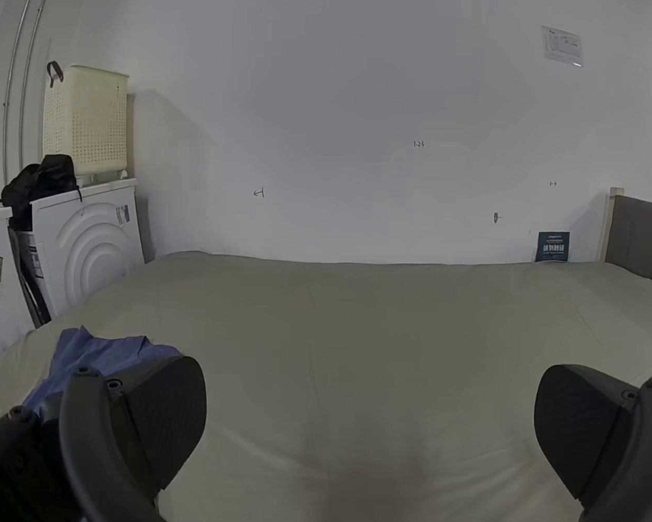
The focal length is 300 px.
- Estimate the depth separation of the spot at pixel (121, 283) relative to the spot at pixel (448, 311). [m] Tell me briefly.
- 0.19 metres more distance.
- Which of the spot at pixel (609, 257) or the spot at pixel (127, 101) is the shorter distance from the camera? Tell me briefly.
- The spot at pixel (609, 257) is closest.
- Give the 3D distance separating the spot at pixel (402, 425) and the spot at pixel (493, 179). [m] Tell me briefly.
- roughly 0.98 metres
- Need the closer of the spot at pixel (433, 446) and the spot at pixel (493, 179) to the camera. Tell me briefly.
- The spot at pixel (433, 446) is closest.
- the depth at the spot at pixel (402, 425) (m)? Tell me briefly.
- 0.41 metres.
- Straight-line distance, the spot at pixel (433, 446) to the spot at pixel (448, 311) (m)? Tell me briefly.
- My estimate is 0.44 metres.
